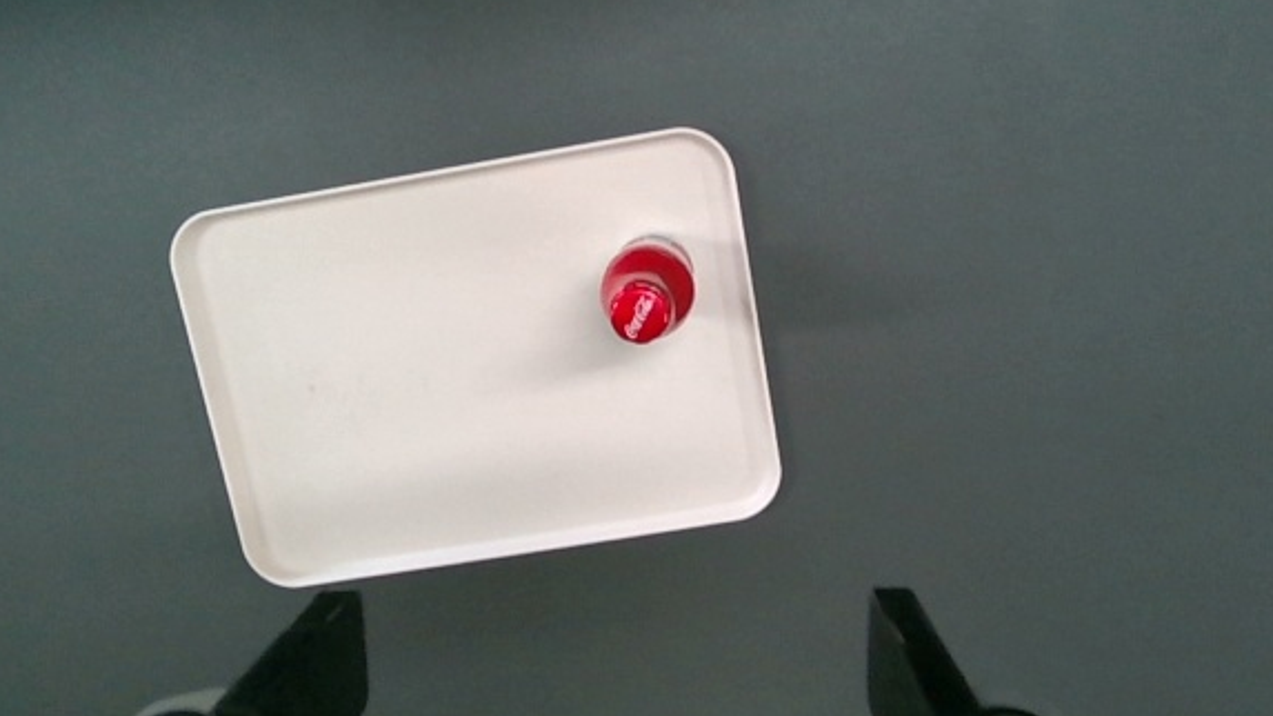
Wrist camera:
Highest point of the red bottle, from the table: 17.8 centimetres.
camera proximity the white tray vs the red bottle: The red bottle.
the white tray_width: 26.7 centimetres.
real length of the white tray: 38.2 centimetres.
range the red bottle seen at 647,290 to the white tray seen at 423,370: 24.5 centimetres.
